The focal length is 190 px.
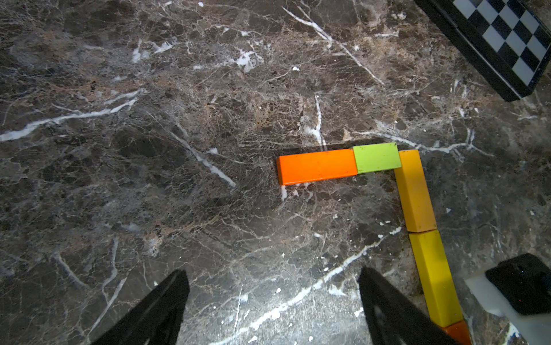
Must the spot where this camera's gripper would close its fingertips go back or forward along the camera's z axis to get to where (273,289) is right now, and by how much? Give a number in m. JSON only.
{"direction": "forward", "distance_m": 0.097}

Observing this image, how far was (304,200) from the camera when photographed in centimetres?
21.5

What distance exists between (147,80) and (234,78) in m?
0.091

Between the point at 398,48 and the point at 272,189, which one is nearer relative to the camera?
the point at 272,189

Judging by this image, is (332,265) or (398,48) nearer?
(332,265)

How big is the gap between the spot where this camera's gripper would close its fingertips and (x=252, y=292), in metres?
0.114

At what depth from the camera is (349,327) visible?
200 millimetres

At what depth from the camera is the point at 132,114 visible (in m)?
0.196

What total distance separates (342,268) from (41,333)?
0.267m

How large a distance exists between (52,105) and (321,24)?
0.318 meters

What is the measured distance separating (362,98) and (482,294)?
0.712ft

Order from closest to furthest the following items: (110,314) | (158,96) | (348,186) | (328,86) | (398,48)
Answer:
(110,314) < (158,96) < (348,186) < (328,86) < (398,48)

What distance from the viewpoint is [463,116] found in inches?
11.28

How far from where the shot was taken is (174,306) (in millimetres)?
84

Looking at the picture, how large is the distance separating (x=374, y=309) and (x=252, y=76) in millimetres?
227

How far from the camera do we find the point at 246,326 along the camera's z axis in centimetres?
18.2

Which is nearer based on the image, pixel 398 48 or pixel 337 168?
pixel 337 168

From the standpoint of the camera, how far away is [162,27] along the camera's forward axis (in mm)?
220

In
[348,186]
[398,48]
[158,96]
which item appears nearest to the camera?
[158,96]

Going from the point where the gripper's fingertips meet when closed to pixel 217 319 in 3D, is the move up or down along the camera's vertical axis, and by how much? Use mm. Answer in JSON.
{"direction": "down", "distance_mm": 80}

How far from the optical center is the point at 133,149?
0.190m

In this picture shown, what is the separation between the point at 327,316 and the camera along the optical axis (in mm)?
197

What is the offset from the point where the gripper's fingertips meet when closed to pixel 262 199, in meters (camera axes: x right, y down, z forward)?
(-0.009, -0.018, 0.111)

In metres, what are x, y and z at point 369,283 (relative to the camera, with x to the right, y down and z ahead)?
(0.045, 0.049, 0.087)

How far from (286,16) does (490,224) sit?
1.236 feet

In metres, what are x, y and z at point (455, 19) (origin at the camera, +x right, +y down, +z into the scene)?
(0.280, -0.208, 0.290)

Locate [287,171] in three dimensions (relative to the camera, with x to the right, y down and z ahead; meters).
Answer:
(0.018, 0.004, 0.203)
